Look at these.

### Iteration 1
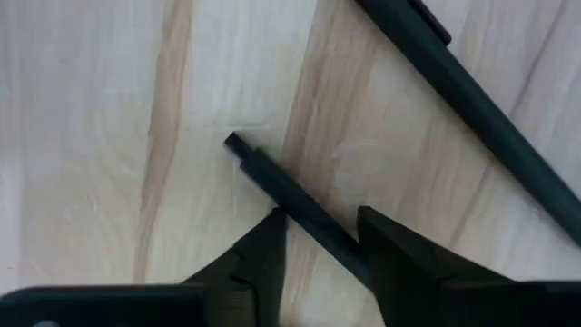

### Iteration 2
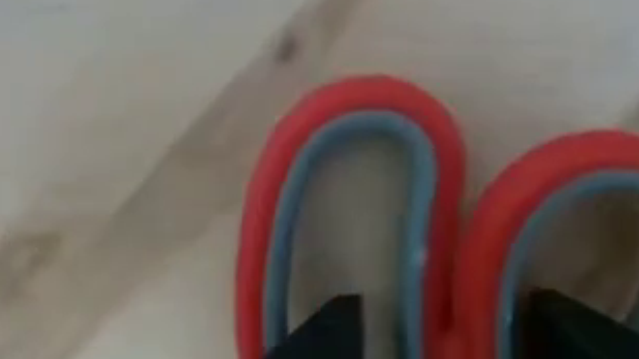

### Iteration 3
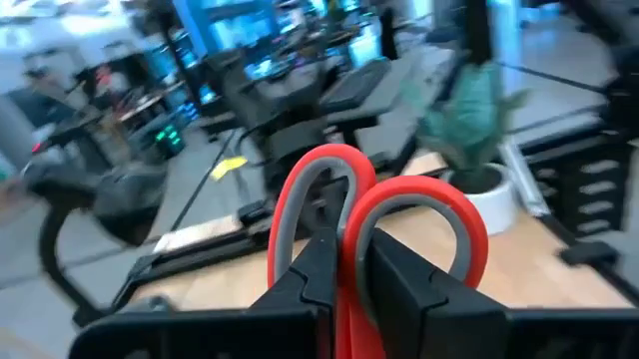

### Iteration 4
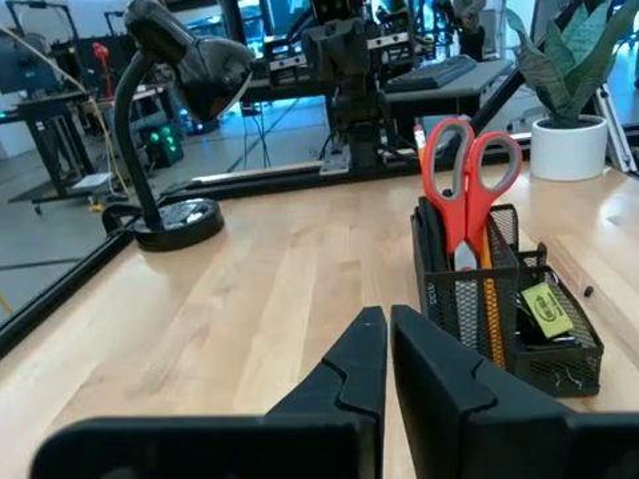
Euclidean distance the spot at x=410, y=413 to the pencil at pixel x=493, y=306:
20 cm.
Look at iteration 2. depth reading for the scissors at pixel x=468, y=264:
10 cm.
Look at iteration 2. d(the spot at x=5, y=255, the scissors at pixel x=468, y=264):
8 cm.
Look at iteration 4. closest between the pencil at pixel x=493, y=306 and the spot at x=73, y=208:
The pencil at pixel x=493, y=306.
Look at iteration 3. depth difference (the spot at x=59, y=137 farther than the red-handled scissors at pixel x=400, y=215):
326 cm.
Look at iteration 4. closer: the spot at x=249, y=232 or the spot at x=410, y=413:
The spot at x=410, y=413.
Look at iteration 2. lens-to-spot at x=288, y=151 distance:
11 cm.
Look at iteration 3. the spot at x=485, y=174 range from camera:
48 cm.
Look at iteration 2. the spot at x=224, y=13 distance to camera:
11 cm.
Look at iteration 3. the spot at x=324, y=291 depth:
6 cm.
